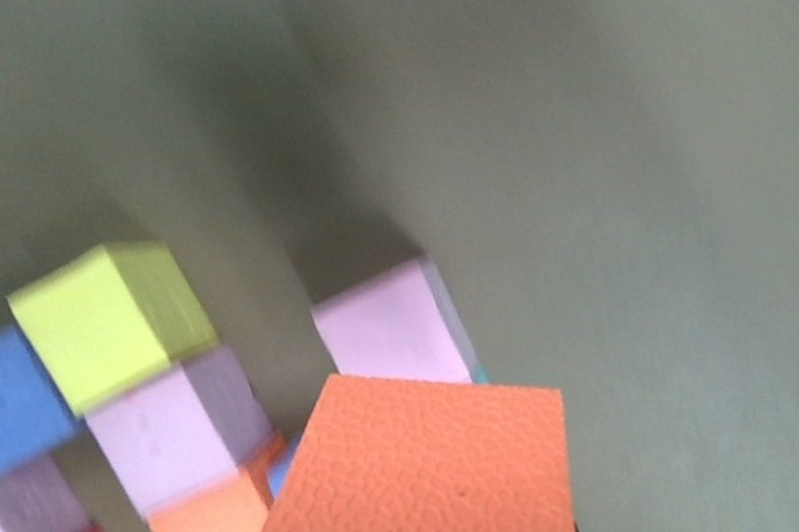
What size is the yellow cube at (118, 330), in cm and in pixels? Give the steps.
Real size ≈ 6.8 cm
Endpoints: (79, 259), (146, 380)
Apparent size = √((146 − 79)² + (380 − 259)²) = 138 px
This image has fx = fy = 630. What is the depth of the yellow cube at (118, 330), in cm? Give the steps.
Depth = focal length × real size / apparent size = 630 × 6.8 / 138 = 31.0 cm
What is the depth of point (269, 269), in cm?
36.3
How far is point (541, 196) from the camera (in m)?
0.351
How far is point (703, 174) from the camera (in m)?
0.346
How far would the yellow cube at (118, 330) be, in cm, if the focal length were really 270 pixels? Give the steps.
Depth = focal length × real size / apparent size = 270 × 6.8 / 138 = 13.3 cm
